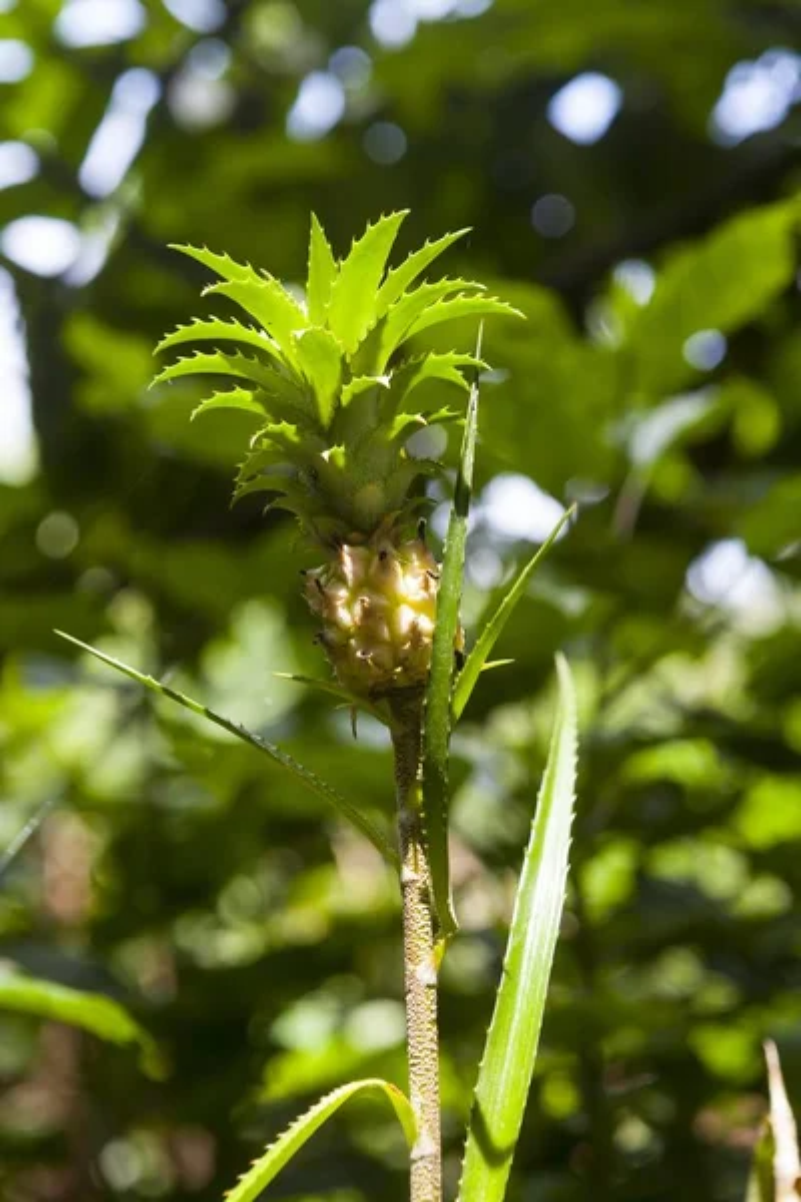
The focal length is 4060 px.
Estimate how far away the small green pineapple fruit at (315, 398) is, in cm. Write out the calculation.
Edge pixels: (157, 380), (519, 316)
Actual size ≈ 9.0 cm
Size in the image = √((519 - 157)² + (380 - 316)²) = 368 px
Depth = focal length · actual size / size in the image = 4060 · 9.0 / 368 = 99.3 cm
